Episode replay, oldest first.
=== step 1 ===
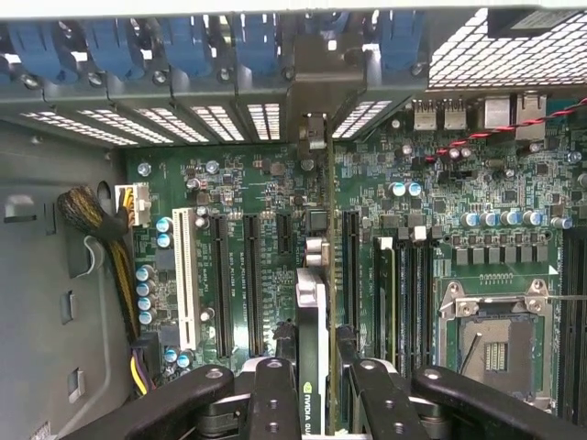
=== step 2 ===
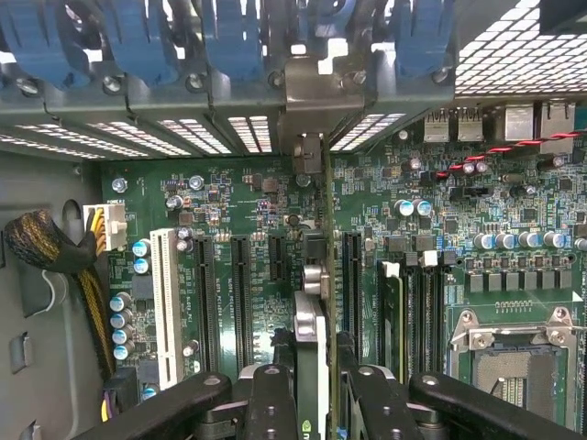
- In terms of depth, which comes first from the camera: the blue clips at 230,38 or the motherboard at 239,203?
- The blue clips
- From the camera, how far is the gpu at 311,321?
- Around 13.7 cm
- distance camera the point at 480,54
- Around 11.6 cm
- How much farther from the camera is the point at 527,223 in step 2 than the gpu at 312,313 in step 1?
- 6.6 cm
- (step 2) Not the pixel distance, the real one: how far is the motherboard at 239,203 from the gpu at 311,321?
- Around 8.7 cm
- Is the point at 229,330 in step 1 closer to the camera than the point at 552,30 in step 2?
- No
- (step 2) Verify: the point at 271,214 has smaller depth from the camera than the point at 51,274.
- No
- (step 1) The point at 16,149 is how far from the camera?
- Around 13.9 cm
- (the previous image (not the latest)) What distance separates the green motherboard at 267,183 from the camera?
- Around 22.6 cm
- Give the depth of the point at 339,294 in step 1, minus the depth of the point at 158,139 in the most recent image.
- 9.6 cm
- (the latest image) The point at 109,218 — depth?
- Around 17.7 cm
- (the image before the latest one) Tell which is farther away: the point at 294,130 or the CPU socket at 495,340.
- The CPU socket at 495,340
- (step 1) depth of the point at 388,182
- Around 22.7 cm
